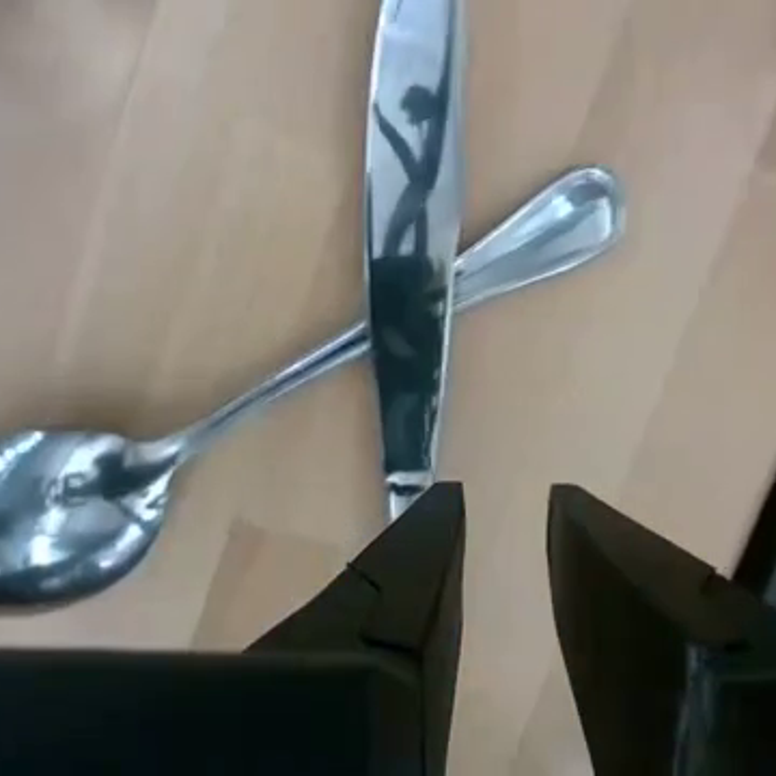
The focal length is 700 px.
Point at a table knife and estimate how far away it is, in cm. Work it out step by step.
Location: (417, 63)
Opposite edges: (367, 259), (453, 259)
Apparent size = 453 − 367 = 86 px
Real size ≈ 2.0 cm
Depth = focal length × real size / apparent size = 700 × 2.0 / 86 = 16.3 cm
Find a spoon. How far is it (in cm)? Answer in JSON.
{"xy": [42, 516], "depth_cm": 15.7}
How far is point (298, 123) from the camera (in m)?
0.157
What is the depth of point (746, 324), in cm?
19.7
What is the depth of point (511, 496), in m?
0.191
